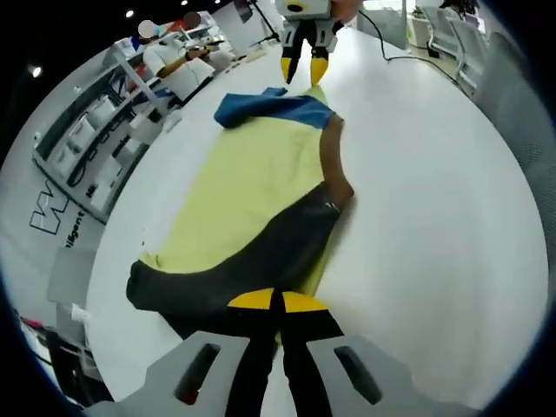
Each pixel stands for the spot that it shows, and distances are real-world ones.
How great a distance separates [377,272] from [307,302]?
0.060m

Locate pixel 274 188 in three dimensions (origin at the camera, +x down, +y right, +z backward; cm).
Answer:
(-2.0, -0.8, -19.0)

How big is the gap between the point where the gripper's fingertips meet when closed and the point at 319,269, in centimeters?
3.1

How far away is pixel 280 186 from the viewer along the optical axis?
0.619ft

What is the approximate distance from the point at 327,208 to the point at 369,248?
0.047 metres

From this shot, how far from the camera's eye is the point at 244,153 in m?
0.251

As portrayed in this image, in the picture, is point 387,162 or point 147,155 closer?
point 387,162

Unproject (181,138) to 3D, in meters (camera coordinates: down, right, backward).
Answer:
(-0.220, -0.317, -0.489)

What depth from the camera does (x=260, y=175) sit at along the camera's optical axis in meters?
0.211

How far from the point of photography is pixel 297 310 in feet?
0.266

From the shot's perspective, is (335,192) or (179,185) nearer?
(335,192)

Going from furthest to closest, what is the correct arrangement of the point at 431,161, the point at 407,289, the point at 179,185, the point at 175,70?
the point at 175,70
the point at 179,185
the point at 431,161
the point at 407,289

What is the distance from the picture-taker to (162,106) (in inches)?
67.41

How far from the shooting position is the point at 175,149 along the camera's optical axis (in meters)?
0.454

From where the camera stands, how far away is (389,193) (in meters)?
0.139

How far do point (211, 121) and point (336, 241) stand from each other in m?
0.455

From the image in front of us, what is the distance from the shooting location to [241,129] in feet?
0.979

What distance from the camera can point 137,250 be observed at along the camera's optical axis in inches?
10.61

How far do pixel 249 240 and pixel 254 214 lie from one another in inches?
1.10

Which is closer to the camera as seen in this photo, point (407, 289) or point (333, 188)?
point (407, 289)

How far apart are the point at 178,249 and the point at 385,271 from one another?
0.736 ft

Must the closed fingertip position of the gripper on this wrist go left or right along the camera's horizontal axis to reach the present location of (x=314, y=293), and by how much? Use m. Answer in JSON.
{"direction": "right", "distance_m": 0.026}

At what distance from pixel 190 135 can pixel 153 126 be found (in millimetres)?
1790

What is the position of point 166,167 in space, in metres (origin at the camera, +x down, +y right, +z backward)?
(-0.109, -0.304, -0.410)

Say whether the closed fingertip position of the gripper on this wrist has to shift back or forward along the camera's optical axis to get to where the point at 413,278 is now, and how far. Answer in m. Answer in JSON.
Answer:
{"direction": "back", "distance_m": 0.026}

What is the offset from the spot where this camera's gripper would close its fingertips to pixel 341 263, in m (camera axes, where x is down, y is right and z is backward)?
(-0.009, 0.047, -0.004)

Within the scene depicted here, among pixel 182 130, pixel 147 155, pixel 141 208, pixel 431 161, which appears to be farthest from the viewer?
pixel 147 155
